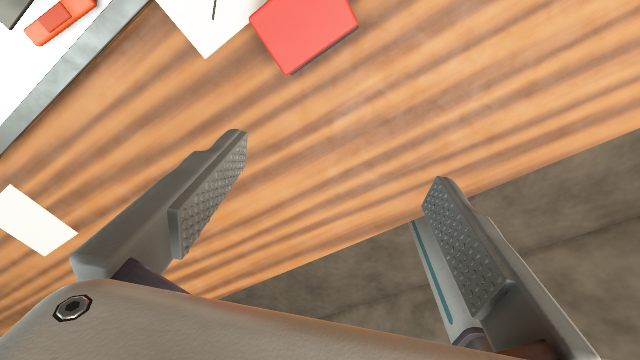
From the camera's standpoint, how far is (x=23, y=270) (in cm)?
70.5

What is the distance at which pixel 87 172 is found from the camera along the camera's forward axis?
52.7 cm

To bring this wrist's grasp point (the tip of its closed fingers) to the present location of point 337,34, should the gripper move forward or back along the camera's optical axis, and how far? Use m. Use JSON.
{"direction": "forward", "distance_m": 0.193}

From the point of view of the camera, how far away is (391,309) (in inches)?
74.11

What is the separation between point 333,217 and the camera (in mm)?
547

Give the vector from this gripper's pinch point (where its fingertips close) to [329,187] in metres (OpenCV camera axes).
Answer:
(0.008, 0.020, 0.364)

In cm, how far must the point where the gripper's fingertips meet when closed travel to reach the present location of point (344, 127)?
31.3

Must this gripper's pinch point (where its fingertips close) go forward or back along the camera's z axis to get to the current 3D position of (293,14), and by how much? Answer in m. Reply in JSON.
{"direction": "forward", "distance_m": 0.184}

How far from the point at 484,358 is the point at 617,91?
0.568 metres

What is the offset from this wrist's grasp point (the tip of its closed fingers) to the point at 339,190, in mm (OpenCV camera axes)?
(28, 26, 366)

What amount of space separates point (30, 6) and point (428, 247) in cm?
105.2

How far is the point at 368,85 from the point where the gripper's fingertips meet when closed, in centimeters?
30.7

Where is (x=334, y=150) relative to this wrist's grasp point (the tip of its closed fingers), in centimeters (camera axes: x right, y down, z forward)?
(1.5, -4.9, 32.3)

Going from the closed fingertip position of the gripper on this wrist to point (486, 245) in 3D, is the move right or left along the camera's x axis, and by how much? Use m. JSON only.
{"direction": "right", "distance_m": 0.052}

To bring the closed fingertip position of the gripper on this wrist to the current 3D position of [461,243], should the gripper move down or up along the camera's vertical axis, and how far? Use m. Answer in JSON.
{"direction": "down", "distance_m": 0.031}

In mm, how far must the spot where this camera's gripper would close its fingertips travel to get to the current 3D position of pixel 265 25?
287

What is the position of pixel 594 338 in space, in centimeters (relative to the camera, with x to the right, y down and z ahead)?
(128.9, 74.4, 121.6)

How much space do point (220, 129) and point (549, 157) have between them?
57.9 centimetres

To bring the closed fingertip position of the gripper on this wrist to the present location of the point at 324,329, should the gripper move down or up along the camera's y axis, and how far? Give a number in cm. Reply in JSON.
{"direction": "down", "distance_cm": 3.1}

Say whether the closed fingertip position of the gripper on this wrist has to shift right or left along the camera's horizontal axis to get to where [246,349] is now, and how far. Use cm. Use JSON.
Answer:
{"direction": "left", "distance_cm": 2.2}
